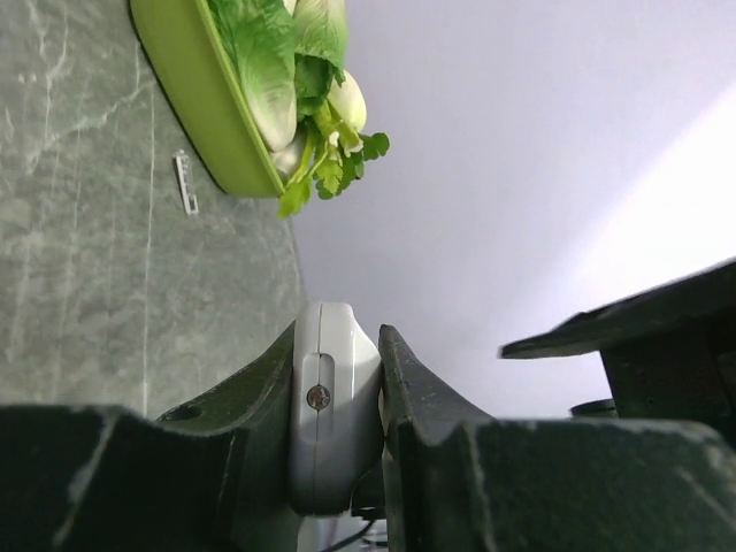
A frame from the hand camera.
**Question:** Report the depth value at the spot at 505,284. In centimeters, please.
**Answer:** 79.3 centimeters from the camera.

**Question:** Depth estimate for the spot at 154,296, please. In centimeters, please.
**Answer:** The depth is 36.0 centimeters.

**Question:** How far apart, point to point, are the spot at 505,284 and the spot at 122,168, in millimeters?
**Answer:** 629 millimeters or so.

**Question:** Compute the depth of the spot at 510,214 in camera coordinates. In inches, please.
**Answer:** 30.8 inches, roughly.

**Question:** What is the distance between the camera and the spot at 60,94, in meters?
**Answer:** About 0.299 meters from the camera.

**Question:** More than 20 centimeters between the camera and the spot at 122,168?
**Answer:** yep

